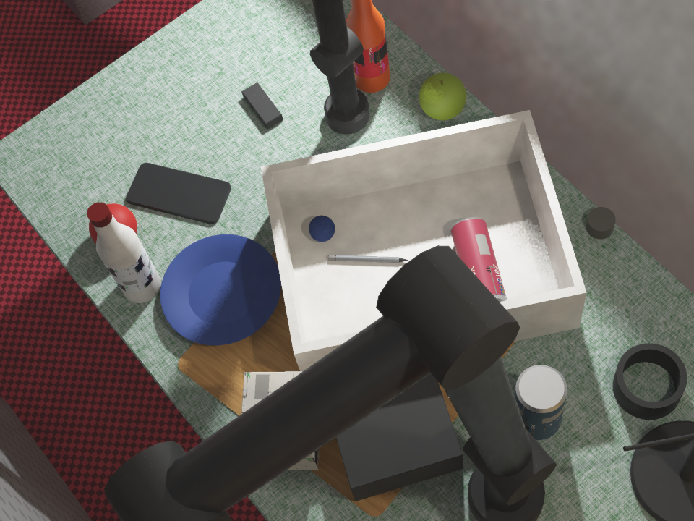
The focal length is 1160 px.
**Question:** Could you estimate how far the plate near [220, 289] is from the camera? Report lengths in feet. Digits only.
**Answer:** 5.7

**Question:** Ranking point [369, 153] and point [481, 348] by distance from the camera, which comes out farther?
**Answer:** point [369, 153]

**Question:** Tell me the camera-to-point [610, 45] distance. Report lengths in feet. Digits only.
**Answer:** 5.3

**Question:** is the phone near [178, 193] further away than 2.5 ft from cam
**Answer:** yes

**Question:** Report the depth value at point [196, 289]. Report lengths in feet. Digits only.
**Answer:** 5.7

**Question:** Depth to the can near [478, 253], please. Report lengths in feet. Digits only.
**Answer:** 5.5

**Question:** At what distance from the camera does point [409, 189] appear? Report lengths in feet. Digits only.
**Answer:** 5.9

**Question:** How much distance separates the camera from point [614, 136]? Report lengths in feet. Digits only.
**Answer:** 5.8

